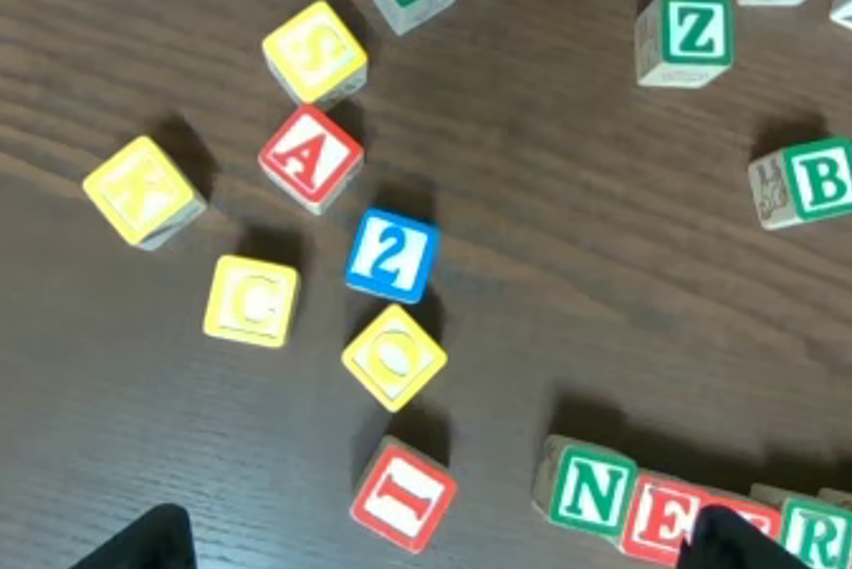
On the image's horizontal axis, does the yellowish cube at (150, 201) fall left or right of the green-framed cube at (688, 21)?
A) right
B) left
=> B
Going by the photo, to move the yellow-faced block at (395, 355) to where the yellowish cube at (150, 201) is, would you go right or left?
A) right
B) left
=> B
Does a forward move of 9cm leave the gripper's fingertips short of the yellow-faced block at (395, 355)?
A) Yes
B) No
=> A
